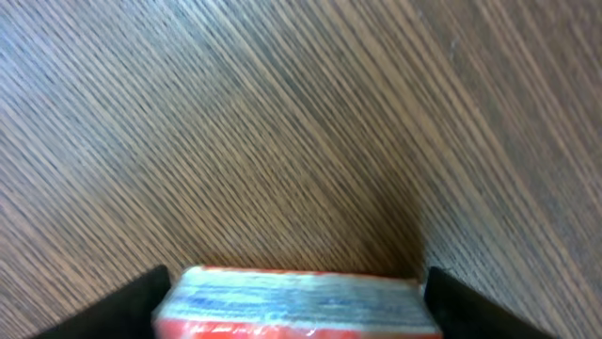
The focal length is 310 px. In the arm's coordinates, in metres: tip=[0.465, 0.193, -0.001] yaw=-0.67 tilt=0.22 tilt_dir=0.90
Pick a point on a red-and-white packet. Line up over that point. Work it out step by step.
Red-and-white packet: pixel (227, 302)
Where the gripper would land: (297, 280)
Error right in the image ≈ -0.019 m
Error up in the image ≈ 0.001 m
Image right, in the arm's axes = (cos(yaw), sin(yaw)) = (cos(-0.67), sin(-0.67)) = (0.784, -0.621)
Image up, in the arm's axes = (-sin(yaw), cos(yaw)) = (0.621, 0.784)
Move = error right × image right + error up × image up = -0.019 × (0.784, -0.621) + 0.001 × (0.621, 0.784) = (-0.014, 0.013) m
Target = tip + move = (0.465, 0.193) + (-0.014, 0.013) = (0.451, 0.206) m
Length of the move = √((-0.014)² + 0.013²) = 0.019 m
Lined up already (within 0.02 m)? 0.019 < 0.02, so yes
